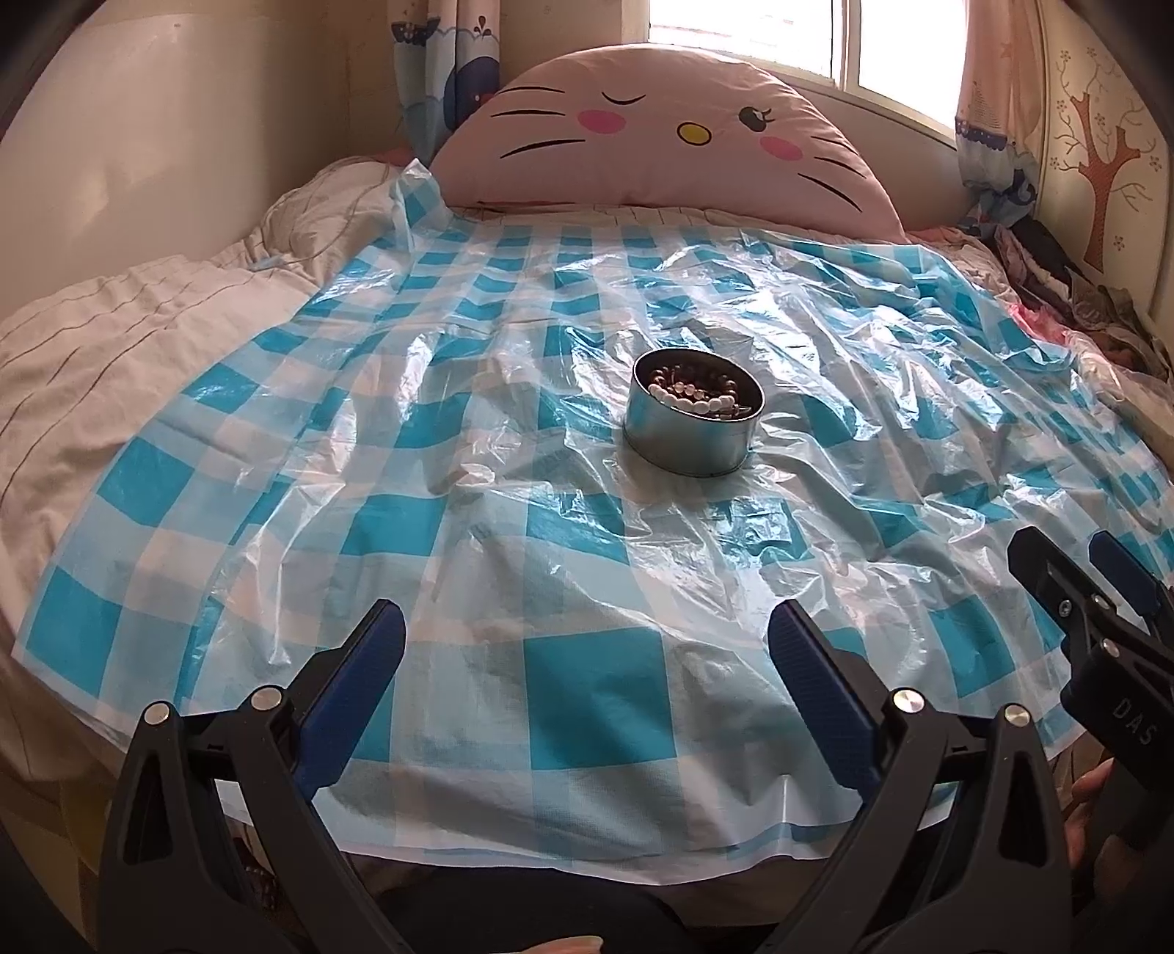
Which of the two, the round metal tin or the blue-and-white checked plastic sheet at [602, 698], is further from the camera? Tell me briefly. Answer: Looks like the round metal tin.
How far is the blue-and-white checked plastic sheet away from the round metal tin at [690, 441] (inches)? No need to be exact. Tell me briefly. Answer: Just about 7 inches.
Teleop here, how wide is the round metal tin so I can set the jaws (inches)? No need to be exact. Answer in a sentence. Answer: That'd be about 4 inches.
